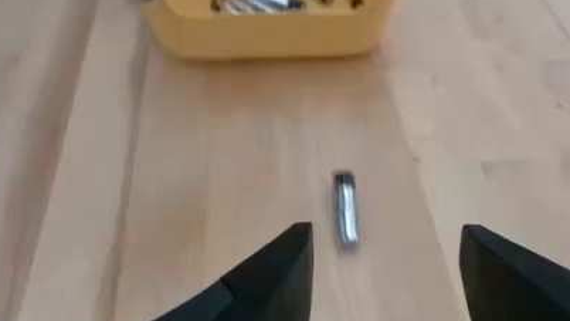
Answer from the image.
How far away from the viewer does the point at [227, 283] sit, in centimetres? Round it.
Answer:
7
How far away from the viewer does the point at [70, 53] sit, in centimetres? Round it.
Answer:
39
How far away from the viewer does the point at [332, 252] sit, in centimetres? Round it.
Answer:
27
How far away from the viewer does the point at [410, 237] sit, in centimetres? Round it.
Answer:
27
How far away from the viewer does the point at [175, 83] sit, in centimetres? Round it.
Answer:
36
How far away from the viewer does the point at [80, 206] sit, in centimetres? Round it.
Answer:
30
